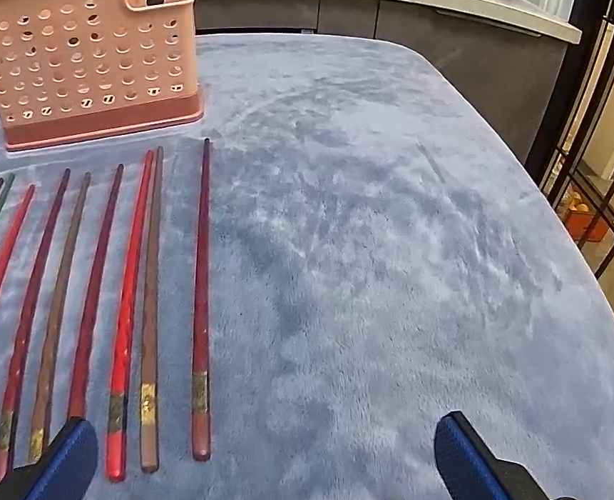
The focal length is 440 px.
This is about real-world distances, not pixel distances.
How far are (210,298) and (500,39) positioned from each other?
3.154 feet

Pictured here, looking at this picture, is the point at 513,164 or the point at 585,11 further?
the point at 585,11

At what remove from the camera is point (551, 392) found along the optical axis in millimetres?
197

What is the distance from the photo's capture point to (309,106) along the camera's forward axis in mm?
387

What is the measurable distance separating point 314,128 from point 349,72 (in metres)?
0.150

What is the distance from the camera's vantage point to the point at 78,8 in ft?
0.858

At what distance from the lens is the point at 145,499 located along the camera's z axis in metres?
0.147

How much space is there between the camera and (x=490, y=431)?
0.593 ft

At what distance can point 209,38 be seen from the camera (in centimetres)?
52.9

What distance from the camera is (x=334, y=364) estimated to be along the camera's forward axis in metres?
0.200

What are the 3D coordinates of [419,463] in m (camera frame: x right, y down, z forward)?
(0.050, 0.089, 0.168)

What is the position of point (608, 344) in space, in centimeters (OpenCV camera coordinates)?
(18.9, 5.2, 22.4)

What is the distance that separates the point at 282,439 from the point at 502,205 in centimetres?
23.6

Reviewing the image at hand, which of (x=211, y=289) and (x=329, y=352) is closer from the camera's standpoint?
(x=329, y=352)

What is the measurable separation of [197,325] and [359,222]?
121 mm

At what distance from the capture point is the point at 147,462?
15.5 centimetres

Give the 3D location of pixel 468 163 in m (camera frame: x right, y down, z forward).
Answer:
(0.133, -0.073, 0.345)

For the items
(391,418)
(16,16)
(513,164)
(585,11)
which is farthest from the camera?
(585,11)

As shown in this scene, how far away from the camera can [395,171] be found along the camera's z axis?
320mm

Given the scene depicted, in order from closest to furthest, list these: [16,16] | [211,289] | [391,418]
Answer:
1. [391,418]
2. [211,289]
3. [16,16]

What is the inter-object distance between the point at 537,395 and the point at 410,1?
32.19 inches

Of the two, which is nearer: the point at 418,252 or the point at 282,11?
the point at 418,252

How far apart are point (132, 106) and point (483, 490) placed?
35.6 centimetres
